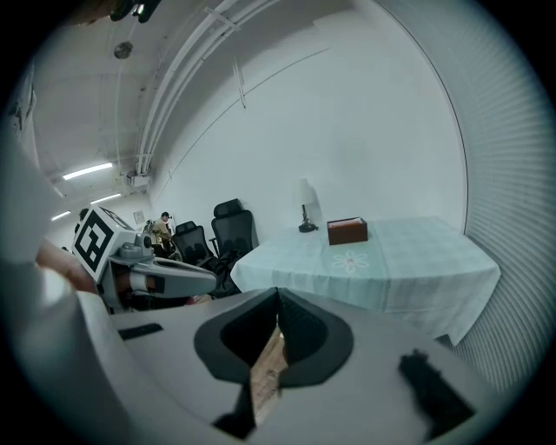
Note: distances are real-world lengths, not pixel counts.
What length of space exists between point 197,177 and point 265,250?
5.525 ft

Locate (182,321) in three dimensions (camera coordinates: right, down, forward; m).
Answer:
(-0.045, 0.047, 0.045)

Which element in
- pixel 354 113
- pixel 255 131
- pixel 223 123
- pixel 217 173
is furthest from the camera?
pixel 217 173

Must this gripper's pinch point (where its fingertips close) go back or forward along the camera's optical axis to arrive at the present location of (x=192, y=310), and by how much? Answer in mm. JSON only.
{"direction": "back", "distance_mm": 51}

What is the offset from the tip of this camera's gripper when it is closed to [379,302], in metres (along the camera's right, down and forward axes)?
(0.367, 0.235, 0.247)

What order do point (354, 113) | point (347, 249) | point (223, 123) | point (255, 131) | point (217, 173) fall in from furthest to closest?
point (217, 173)
point (223, 123)
point (255, 131)
point (354, 113)
point (347, 249)

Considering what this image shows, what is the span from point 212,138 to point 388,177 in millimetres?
1830

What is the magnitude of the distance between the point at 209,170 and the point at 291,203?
1.210 meters

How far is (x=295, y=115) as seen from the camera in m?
0.845

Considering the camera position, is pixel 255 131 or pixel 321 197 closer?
pixel 321 197

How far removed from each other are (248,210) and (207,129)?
48.41 inches

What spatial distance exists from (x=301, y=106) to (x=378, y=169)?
723 millimetres

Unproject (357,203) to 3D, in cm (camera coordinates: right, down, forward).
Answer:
(55.6, -13.0, 83.5)

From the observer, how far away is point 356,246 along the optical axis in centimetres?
56.8

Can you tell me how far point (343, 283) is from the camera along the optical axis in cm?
41.4

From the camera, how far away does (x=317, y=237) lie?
79.4cm

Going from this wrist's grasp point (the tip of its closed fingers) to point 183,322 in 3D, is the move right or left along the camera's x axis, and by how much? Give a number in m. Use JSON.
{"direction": "left", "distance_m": 0.037}

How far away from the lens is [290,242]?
0.827m

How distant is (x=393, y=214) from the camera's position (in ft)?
2.354

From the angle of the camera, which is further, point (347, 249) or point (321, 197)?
point (321, 197)

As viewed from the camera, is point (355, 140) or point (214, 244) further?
point (214, 244)

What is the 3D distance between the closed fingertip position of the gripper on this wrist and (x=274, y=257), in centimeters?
59.9

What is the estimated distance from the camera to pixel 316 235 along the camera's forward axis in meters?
0.840

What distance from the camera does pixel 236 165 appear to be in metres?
1.280

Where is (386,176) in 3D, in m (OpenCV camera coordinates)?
(0.699, -0.301, 0.682)

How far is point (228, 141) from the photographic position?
4.063ft

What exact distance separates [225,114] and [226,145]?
374 mm
